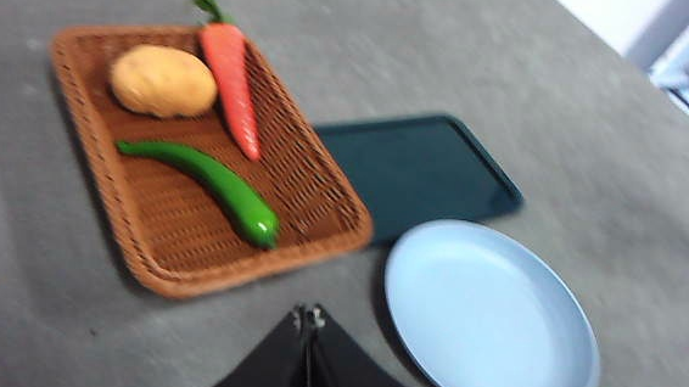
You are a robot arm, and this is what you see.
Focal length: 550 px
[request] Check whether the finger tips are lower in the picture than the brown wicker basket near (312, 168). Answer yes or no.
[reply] yes
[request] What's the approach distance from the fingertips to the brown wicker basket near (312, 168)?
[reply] 34.9 centimeters
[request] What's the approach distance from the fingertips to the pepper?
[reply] 32.6 centimeters
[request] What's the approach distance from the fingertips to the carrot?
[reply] 41.6 centimeters
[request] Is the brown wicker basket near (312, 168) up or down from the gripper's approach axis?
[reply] down
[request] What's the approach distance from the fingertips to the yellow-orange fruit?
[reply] 37.3 centimeters
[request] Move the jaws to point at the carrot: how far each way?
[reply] 7.1 centimeters to the left, 1.5 centimeters up
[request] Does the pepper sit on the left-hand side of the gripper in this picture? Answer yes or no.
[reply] yes
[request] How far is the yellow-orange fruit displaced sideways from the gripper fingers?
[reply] 12.7 centimeters to the left
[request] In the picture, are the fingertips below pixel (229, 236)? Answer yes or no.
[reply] yes
